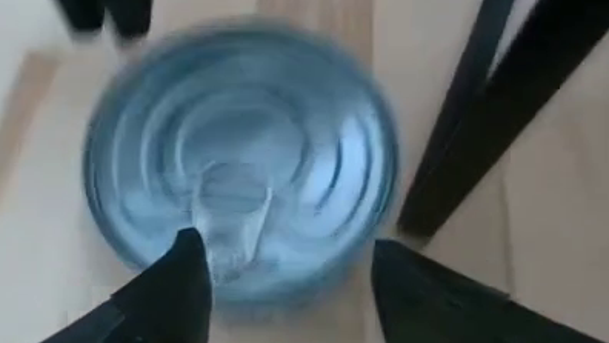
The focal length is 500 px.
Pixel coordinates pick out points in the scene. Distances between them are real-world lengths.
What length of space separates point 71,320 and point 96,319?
0.291ft

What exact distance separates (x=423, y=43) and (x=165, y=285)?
0.15 metres

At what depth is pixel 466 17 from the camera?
0.20m

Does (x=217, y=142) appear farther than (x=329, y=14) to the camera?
No

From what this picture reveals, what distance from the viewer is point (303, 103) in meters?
0.15

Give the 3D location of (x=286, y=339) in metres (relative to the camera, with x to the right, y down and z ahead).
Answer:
(-0.005, 0.048, 0.143)

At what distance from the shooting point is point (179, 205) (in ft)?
0.43

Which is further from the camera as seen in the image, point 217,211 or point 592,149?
point 592,149

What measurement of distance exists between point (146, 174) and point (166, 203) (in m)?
0.01

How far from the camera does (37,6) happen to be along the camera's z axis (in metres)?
0.20

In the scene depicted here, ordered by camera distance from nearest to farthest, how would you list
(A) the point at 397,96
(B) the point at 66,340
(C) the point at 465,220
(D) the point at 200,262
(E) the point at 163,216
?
(B) the point at 66,340 → (D) the point at 200,262 → (E) the point at 163,216 → (C) the point at 465,220 → (A) the point at 397,96

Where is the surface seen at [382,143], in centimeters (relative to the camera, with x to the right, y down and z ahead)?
(2.1, -0.8, 14.1)

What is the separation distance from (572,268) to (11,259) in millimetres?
172

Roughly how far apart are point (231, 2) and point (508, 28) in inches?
4.23

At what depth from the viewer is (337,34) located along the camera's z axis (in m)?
0.20

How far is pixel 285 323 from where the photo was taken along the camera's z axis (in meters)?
0.14

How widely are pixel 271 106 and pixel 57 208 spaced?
7.9cm

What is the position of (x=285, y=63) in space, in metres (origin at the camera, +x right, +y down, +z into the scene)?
(-0.006, -0.032, 0.149)

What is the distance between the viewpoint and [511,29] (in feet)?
0.65

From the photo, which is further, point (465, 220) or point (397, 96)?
point (397, 96)

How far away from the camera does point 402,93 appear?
0.18m

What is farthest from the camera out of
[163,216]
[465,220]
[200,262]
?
[465,220]

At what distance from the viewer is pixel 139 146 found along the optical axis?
0.453 feet
